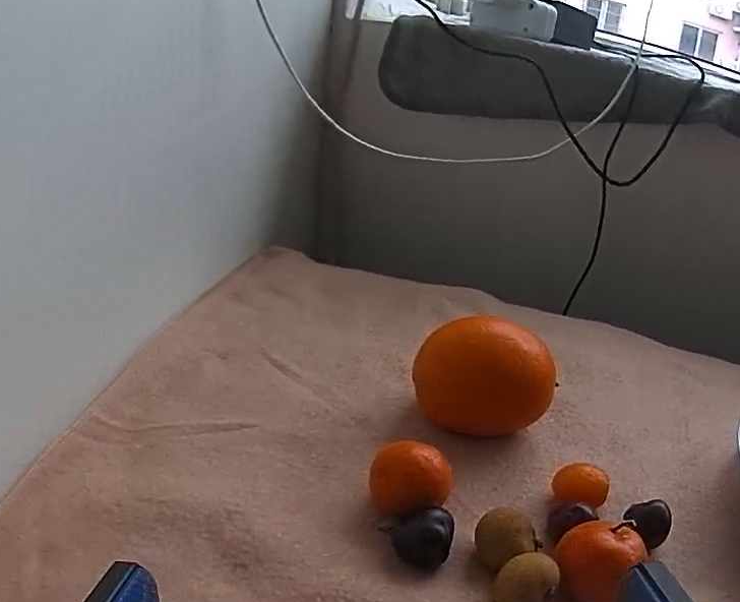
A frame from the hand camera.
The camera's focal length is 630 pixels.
measured depth of the pink-towelled table at (218, 431) = 31.2 cm.
the point at (39, 409) camera distance = 26.7 cm.
dist the pink-towelled table at (218, 431) to the point at (407, 247) = 35.7 cm.
